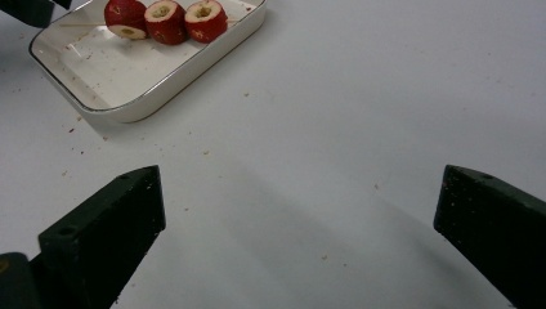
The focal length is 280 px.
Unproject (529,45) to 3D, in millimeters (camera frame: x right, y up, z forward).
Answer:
(139, 58, 150)

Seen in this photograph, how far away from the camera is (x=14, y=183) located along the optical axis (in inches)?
6.38

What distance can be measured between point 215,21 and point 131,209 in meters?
0.154

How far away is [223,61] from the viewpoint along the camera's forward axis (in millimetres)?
191

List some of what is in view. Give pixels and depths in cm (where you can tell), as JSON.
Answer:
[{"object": "tray", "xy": [160, 80]}, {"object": "fruits", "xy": [162, 19], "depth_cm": 18.9}]

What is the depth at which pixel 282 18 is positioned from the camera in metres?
0.205

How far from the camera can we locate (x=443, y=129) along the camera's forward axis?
0.432 ft

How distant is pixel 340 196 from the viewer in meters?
0.123

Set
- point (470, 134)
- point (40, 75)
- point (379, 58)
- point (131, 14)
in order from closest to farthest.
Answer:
1. point (470, 134)
2. point (379, 58)
3. point (131, 14)
4. point (40, 75)

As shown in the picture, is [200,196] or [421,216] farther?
[200,196]

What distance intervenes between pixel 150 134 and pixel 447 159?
0.156 meters

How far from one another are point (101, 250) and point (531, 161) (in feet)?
0.514

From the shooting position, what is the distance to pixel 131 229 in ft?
0.239

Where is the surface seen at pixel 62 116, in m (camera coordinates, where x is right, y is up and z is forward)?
(-0.143, 0.026, 0.189)

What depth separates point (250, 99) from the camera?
0.543 ft

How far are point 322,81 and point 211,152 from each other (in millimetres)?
75

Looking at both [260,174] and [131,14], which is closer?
[260,174]

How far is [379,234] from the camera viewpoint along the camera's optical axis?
0.365ft
